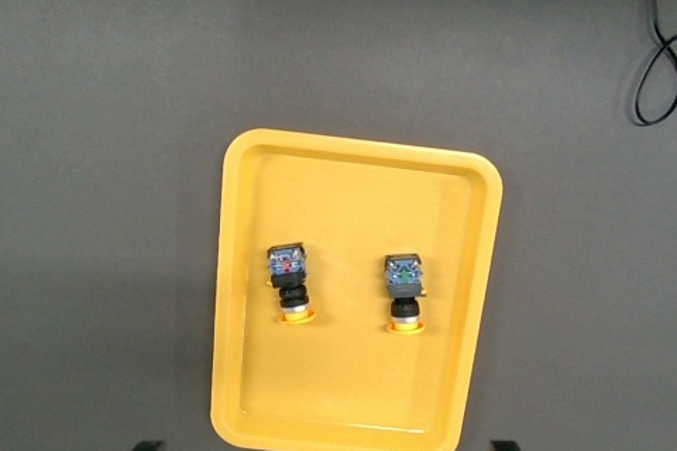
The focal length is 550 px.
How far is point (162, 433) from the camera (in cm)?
61.0
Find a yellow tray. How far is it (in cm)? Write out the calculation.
Location: (329, 386)
Opposite edges: (218, 284), (480, 312)
Size in pixels = √((480 − 218)² + (312 − 284)²) = 263 px
Real size ≈ 26.0 cm
Depth = focal length × real size / size in pixels = 550 × 26.0 / 263 = 54.4 cm
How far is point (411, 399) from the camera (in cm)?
59.4
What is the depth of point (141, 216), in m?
0.552
